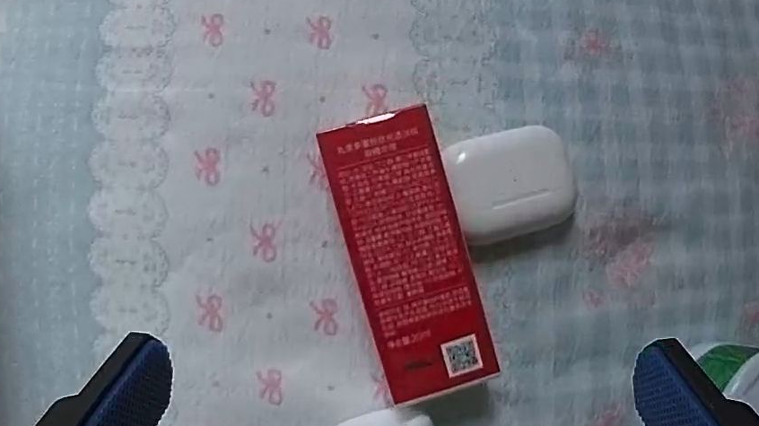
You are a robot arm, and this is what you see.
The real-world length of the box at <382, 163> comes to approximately 10.2 centimeters.
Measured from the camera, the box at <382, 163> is 19.3 centimeters away.
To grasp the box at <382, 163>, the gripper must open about 4.0 centimeters.
